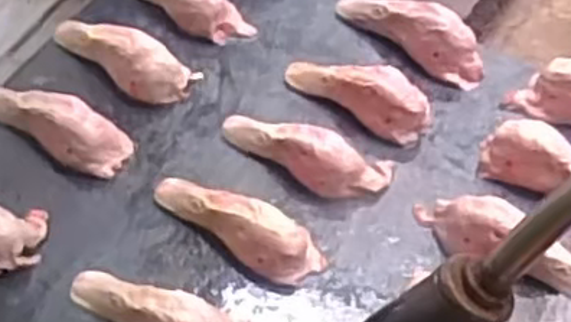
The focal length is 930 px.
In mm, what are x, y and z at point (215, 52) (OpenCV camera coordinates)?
(-61, -94, 822)

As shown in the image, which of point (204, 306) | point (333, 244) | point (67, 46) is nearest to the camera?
point (204, 306)

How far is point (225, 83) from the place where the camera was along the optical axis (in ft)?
2.630

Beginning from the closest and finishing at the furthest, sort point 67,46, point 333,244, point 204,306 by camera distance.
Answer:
point 204,306 → point 333,244 → point 67,46

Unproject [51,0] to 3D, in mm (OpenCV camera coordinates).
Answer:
(-232, -158, 939)

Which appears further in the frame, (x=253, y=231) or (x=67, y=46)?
(x=67, y=46)

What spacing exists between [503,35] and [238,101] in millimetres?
443

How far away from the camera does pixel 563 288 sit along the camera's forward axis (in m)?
0.674

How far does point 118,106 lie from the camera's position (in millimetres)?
787

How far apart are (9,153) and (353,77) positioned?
28.9cm

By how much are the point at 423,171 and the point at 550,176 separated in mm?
102

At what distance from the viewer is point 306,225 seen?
2.334ft

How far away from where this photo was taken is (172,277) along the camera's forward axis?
0.697 metres

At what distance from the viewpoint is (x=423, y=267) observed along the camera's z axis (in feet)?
2.256

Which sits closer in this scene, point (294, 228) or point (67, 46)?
point (294, 228)

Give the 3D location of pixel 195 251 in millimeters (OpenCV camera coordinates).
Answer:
(-69, 69, 709)

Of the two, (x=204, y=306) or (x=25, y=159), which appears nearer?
(x=204, y=306)

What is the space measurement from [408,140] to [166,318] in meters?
0.257

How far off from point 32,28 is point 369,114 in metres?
0.373

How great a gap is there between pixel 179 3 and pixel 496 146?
0.994ft

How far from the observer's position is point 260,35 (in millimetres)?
851

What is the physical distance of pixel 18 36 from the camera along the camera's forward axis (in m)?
0.930

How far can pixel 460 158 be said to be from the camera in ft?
2.477
